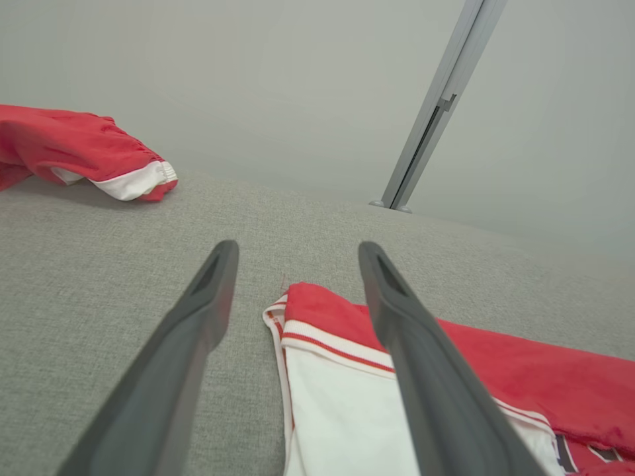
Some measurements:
The extra depth of point x=479, y=339 over point x=100, y=324 is 5.7cm.
Comparing point x=447, y=233 and point x=493, y=103, the smaller distance from the camera belongs to point x=447, y=233.
The distance between the lens and point x=165, y=151 is 68.1cm.
The distance from the camera to point x=449, y=252 is 38.4cm.
